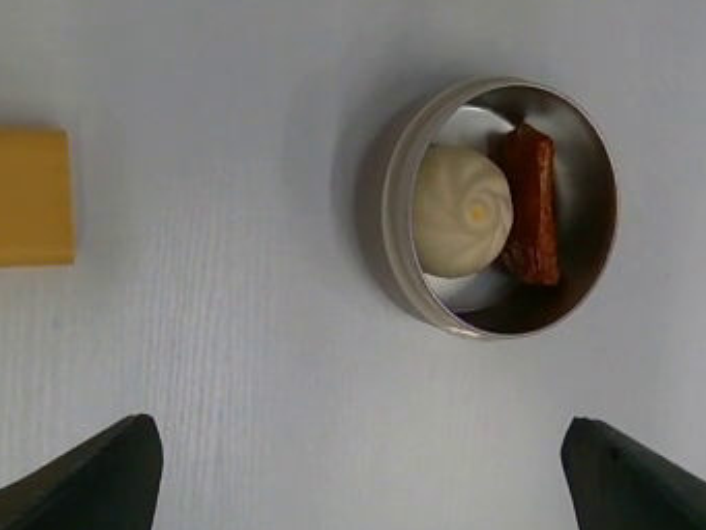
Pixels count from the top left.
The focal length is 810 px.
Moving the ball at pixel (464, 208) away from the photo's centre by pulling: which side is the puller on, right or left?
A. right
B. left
A
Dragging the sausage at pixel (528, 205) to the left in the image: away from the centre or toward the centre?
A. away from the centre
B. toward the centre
B
